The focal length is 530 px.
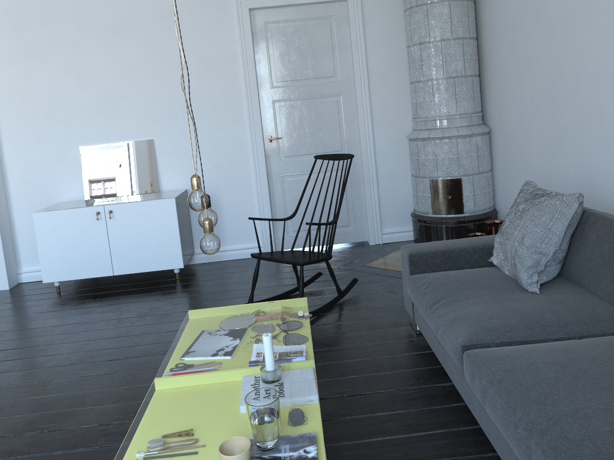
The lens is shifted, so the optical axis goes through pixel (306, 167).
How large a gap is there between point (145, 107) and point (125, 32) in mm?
714

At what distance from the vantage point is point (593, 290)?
2.41m

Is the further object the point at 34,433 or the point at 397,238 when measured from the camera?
the point at 397,238

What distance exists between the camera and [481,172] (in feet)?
14.7

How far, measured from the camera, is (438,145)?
4446 millimetres

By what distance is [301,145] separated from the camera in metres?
5.10

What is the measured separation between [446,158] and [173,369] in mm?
6037

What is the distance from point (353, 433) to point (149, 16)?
4032mm

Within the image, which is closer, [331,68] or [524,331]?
[524,331]

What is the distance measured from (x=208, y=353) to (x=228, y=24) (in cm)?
593

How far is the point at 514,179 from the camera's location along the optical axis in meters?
4.21

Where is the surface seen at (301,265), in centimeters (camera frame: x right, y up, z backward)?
(-3, -62, -336)

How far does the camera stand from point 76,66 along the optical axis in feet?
16.1

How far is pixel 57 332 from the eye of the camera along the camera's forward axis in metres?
3.66

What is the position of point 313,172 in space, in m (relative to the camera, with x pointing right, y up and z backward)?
(0.07, -0.06, -5.14)

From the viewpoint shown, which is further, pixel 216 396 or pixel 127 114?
pixel 216 396

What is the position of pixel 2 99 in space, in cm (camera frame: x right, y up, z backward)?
(-282, 63, -490)

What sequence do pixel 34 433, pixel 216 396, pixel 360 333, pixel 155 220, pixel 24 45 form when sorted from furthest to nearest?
pixel 216 396
pixel 24 45
pixel 155 220
pixel 360 333
pixel 34 433

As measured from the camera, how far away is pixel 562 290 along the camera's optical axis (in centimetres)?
246

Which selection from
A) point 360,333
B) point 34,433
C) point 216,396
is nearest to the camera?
point 34,433

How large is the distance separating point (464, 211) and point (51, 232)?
11.5ft

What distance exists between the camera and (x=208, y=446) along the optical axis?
8.94 m

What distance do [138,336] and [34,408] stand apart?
85cm
